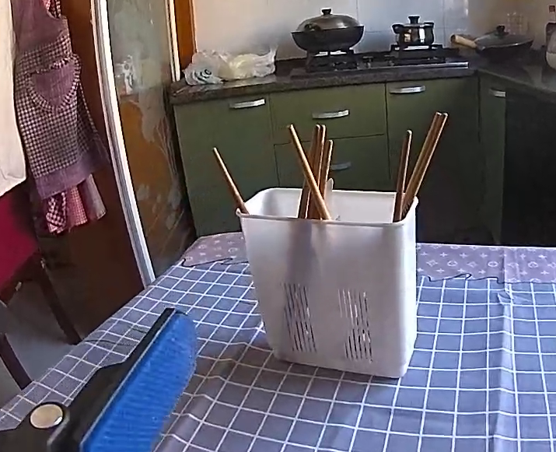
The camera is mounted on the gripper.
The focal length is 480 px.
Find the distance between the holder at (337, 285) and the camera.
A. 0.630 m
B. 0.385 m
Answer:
B
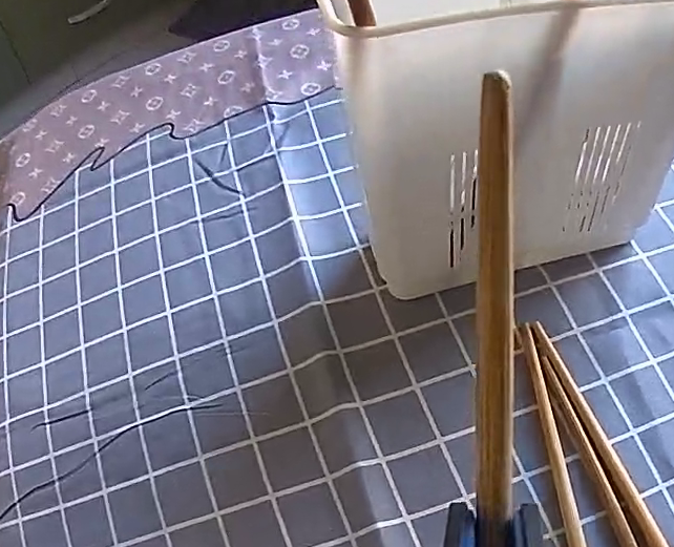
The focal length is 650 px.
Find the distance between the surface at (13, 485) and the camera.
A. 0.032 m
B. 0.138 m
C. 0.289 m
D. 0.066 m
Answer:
C
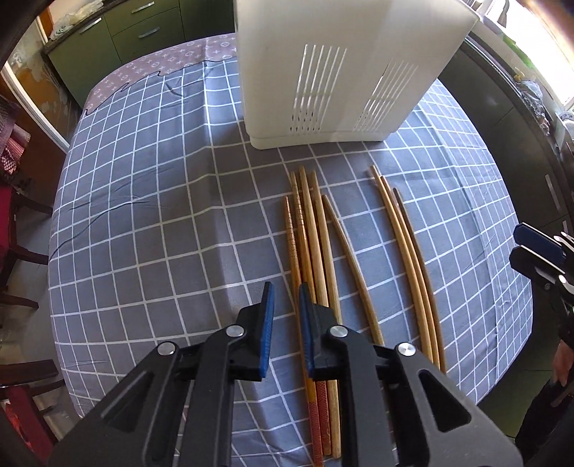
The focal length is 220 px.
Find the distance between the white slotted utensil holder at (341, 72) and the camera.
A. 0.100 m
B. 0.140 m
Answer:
A
